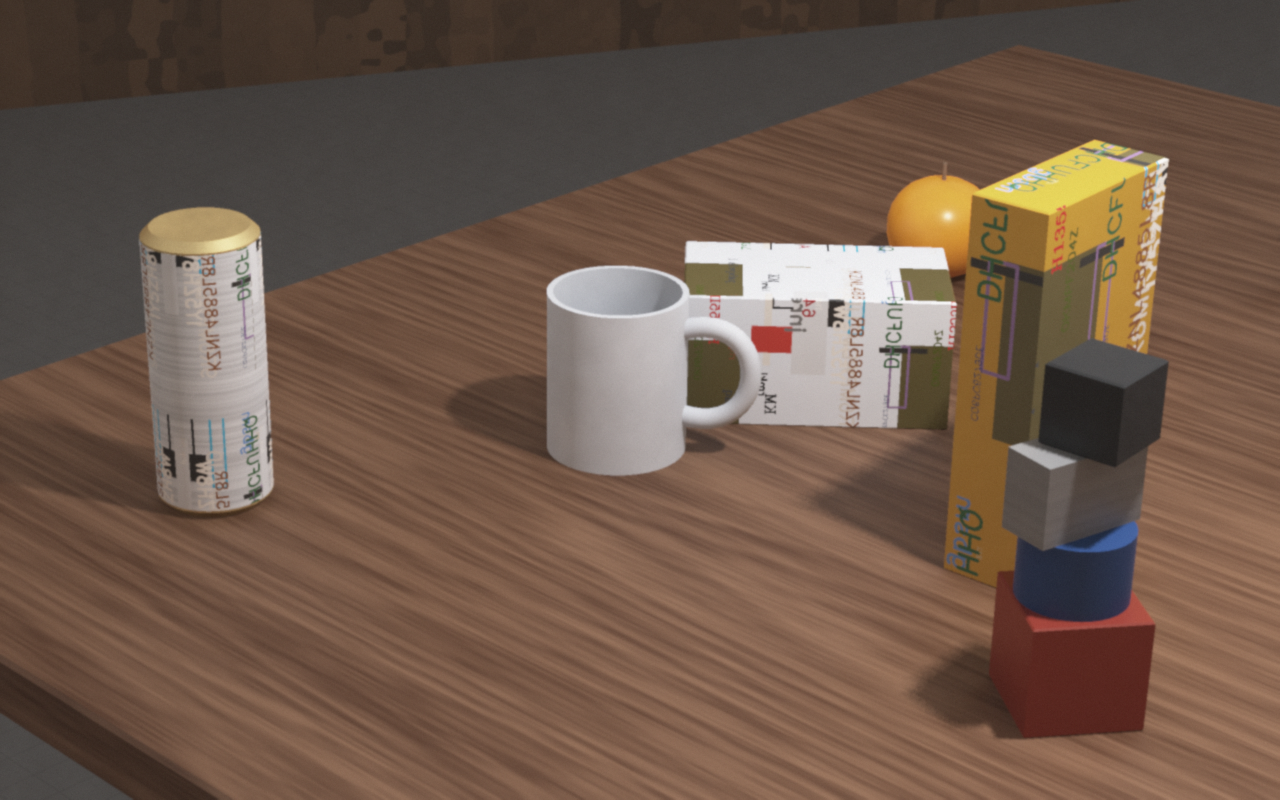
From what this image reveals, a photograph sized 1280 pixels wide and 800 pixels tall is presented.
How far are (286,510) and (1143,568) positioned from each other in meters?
0.390

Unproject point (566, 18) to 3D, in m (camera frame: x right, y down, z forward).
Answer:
(-0.134, -0.697, 4.410)

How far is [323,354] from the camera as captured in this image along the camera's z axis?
1280 millimetres

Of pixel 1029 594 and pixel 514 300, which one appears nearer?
pixel 1029 594

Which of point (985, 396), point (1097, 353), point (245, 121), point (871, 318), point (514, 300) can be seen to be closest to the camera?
point (1097, 353)

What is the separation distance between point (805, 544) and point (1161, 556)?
0.160 meters

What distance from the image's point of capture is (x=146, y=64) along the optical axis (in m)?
4.148

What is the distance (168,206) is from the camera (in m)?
3.655

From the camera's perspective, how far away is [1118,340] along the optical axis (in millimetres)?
1056

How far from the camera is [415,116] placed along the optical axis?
160.83 inches

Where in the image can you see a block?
(1068, 494)

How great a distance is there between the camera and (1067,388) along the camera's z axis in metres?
0.906

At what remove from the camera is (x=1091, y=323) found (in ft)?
3.385

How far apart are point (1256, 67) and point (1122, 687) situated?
3.694 metres

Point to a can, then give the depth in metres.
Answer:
[207, 360], 1.069 metres

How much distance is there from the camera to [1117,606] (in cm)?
93.1

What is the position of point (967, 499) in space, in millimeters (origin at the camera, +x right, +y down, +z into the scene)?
(142, 43, 1049)

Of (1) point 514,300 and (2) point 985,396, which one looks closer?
(2) point 985,396

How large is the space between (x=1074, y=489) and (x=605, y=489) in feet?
0.945
